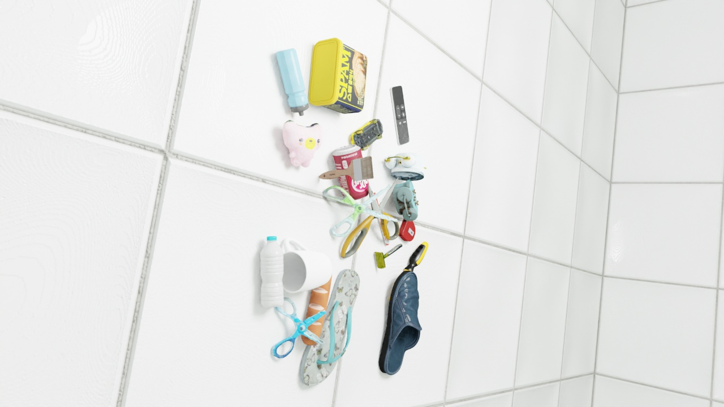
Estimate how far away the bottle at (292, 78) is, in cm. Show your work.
Edges: (285, 49), (301, 115)
Actual size ≈ 13.4 cm
Size in the image = sqrt((301 - 285)^2 + (115 - 49)^2) = 68 px
Focal length ≈ 520 px
Depth = focal length * actual size / size in the image = 520 * 13.4 / 68 = 102.5 cm
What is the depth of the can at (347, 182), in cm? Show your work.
Edges: (345, 145), (358, 199)
Actual size ≈ 12.1 cm
Size in the image = sqrt((358 - 345)^2 + (199 - 145)^2) = 56 px
Depth = focal length * actual size / size in the image = 520 * 12.1 / 56 = 112.4 cm
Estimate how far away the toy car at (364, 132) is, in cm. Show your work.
Edges: (350, 143), (380, 121)
Actual size ≈ 8.7 cm
Size in the image = sqrt((380 - 350)^2 + (143 - 121)^2) = 37 px
Depth = focal length * actual size / size in the image = 520 * 8.7 / 37 = 122.3 cm
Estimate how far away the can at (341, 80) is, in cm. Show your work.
Edges: (337, 38), (337, 112)
Actual size ≈ 15.6 cm
Size in the image = 112 - 38 = 74 px
Depth = focal length * actual size / size in the image = 520 * 15.6 / 74 = 109.6 cm
